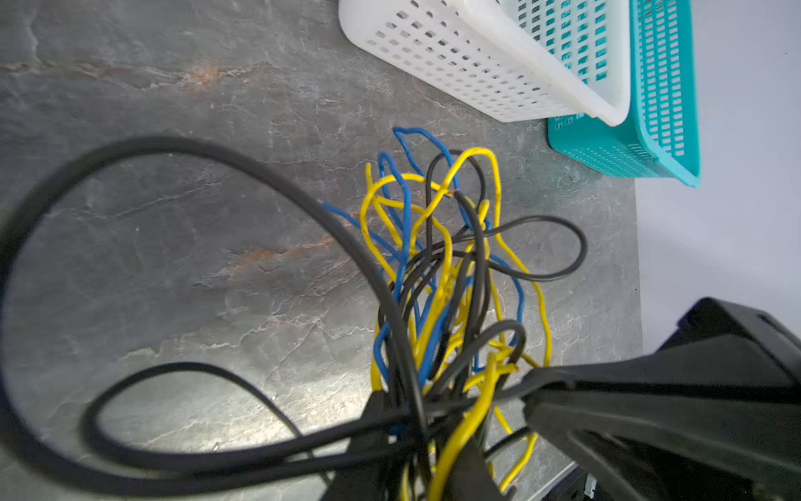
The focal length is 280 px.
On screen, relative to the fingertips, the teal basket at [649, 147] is higher.
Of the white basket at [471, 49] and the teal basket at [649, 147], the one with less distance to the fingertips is the white basket.
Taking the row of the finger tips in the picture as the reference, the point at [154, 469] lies below it.
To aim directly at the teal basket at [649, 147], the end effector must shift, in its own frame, up.
